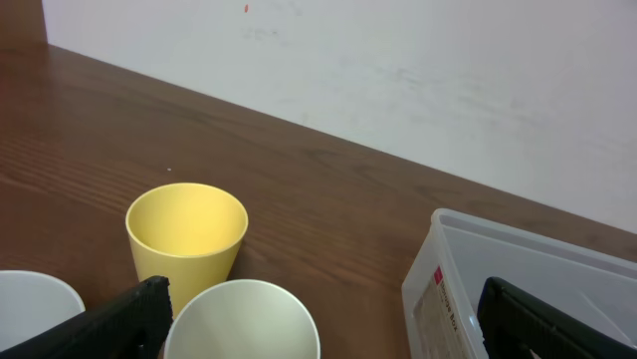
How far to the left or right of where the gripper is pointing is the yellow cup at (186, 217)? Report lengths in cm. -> Left 11.3 centimetres.
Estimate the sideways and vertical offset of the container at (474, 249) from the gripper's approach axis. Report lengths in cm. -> Right 14.5 centimetres / down 12.7 centimetres.
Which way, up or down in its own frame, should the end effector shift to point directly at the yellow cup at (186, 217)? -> Down.
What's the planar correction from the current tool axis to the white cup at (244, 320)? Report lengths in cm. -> Left 5.2 centimetres / down 9.7 centimetres.
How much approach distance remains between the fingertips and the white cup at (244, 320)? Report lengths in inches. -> Around 3.0 inches.
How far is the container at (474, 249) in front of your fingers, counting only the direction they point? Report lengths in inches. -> Around 7.4 inches.
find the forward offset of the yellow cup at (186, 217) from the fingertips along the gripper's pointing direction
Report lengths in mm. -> Around 152 millimetres.
